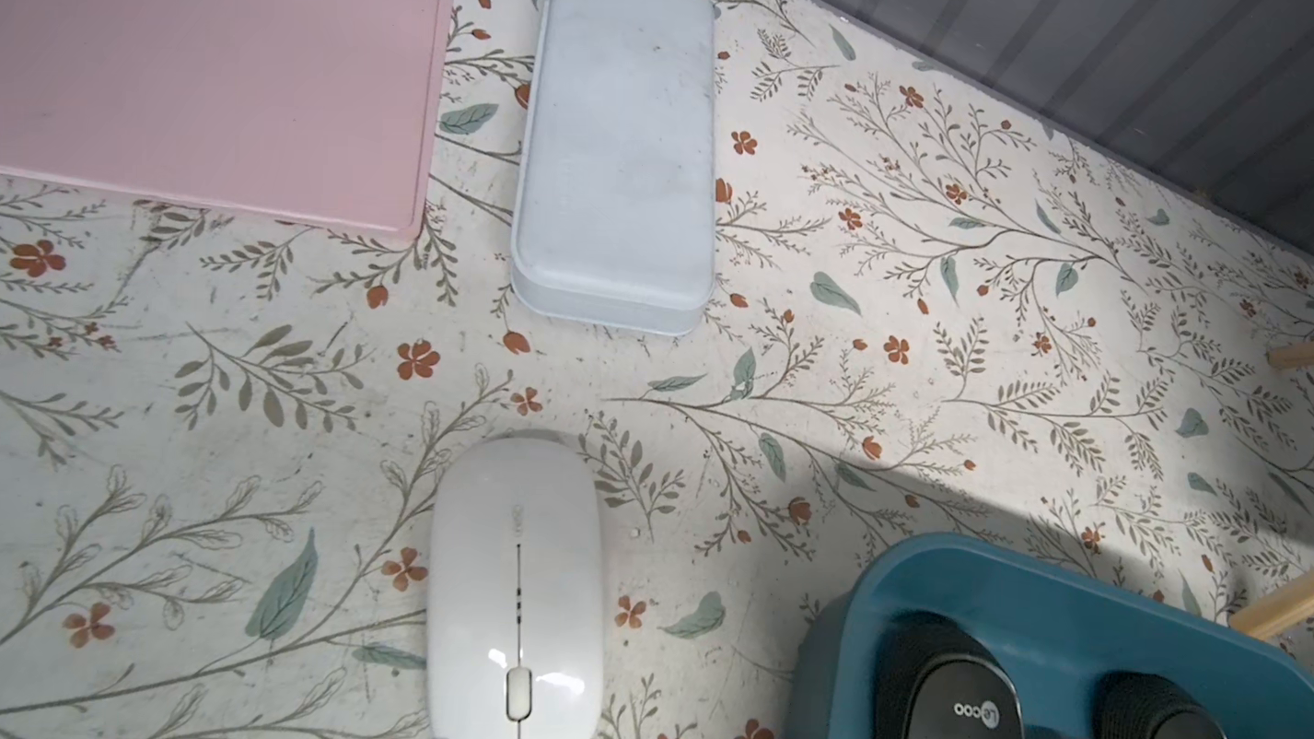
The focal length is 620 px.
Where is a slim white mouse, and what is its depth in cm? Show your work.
Pixel: (517, 604)
Edge pixels: (428, 608), (604, 608)
Size in the image = 604 - 428 = 176 px
Actual size ≈ 5.7 cm
Distance = focal length * actual size / size in the image = 620 * 5.7 / 176 = 20.1 cm
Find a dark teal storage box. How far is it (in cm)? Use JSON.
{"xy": [1063, 627], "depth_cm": 27.3}
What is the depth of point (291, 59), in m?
0.275
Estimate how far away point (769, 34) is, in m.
0.399
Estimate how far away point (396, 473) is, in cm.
23.6
